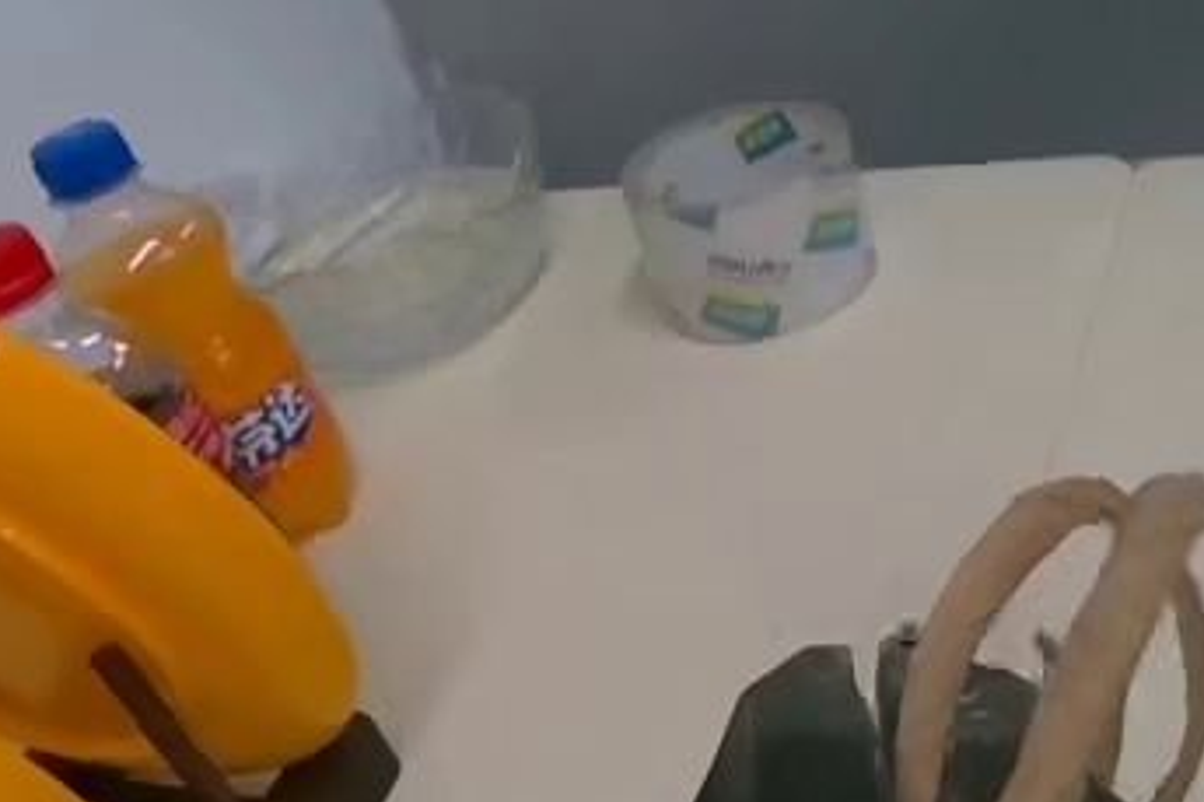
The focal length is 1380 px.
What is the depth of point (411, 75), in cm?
75.0
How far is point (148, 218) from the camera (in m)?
0.432
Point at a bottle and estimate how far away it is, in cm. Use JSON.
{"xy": [138, 250], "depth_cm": 42.9}
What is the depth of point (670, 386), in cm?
52.6
